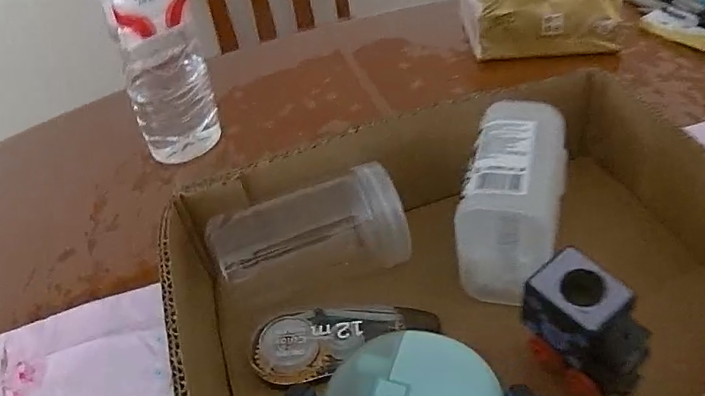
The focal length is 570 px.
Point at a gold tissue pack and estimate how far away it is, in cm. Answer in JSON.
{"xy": [539, 13], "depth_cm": 42.4}
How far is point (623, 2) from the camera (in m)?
0.54
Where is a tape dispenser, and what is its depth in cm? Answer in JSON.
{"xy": [335, 339], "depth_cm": 24.9}
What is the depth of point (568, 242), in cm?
29.4
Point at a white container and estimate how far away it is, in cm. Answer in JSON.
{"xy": [508, 200], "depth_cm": 22.5}
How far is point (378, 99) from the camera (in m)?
0.43
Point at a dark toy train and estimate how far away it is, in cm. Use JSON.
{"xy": [581, 334], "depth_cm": 19.3}
